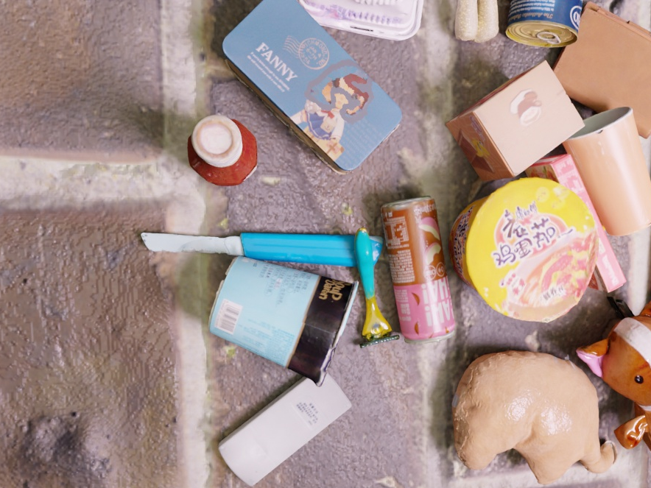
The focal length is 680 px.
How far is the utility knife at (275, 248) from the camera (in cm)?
67.9
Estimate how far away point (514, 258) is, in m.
0.642
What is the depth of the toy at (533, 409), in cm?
74.5
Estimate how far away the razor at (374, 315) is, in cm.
69.4
